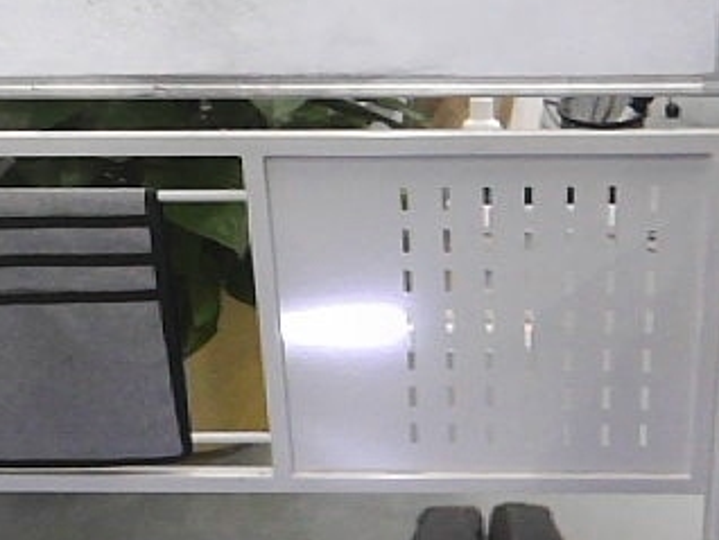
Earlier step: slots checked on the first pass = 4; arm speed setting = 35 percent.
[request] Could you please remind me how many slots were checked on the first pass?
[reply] On the first pass, 4 slots were checked.
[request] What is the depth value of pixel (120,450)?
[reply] I'd say 1208 mm.
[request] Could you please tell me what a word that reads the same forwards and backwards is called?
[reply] A palindrome
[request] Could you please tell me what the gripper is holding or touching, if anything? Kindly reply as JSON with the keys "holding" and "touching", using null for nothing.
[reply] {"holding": null, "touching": null}
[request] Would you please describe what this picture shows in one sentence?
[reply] A pale metal frame holds a slotted panel with a bright spot of light on it, beside a grey fabric item with black trim hanging from a rail, with green leaves behind and two dark gripper tips at the bottom edge.
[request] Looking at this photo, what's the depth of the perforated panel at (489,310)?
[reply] The perforated panel at (489,310) sits about 1117 mm away.
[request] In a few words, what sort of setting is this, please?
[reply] Indoors, at a pale metal frame
